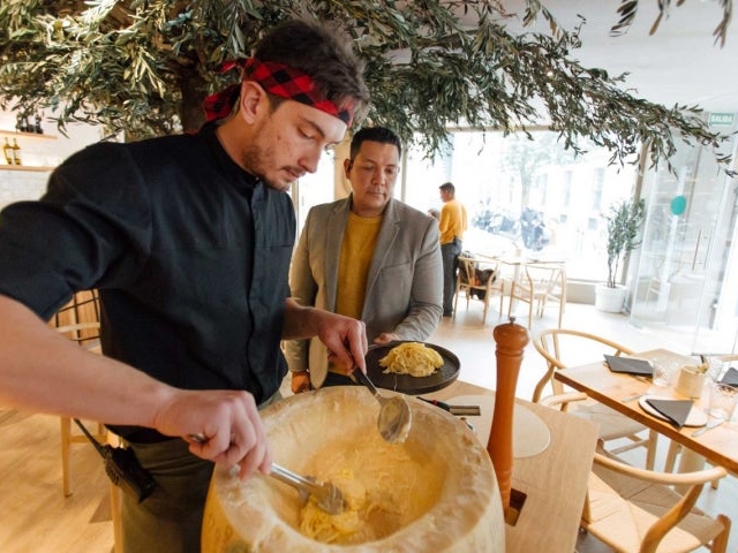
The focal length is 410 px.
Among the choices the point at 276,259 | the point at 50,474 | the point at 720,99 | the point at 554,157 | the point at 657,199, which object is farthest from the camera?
the point at 554,157

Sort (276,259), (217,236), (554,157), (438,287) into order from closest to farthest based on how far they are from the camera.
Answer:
(217,236) < (276,259) < (438,287) < (554,157)

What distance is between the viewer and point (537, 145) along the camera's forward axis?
7.07 meters

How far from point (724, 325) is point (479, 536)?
232 inches

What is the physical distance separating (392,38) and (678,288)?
5659 millimetres

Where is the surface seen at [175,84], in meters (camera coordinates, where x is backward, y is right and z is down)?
(-1.52, -0.74, -0.73)

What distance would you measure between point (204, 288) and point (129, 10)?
1.02 m

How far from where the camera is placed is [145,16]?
109cm

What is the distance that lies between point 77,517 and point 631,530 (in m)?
2.59

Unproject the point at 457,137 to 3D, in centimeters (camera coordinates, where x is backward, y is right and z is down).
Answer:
(-728, 156, -248)

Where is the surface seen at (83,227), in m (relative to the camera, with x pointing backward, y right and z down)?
(-0.65, -0.47, -0.08)

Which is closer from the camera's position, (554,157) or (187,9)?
(187,9)

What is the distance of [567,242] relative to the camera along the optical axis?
7.25 m

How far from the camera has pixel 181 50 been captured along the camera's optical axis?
4.21 feet

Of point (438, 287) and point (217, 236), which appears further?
point (438, 287)

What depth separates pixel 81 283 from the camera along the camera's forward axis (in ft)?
2.13

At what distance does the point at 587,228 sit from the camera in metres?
7.08

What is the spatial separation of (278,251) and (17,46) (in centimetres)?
137

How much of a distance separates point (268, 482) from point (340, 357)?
0.41m

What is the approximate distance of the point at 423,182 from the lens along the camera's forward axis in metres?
7.61

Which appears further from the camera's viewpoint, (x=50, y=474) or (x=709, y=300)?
(x=709, y=300)

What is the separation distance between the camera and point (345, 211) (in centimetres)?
191

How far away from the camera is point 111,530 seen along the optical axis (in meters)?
2.01
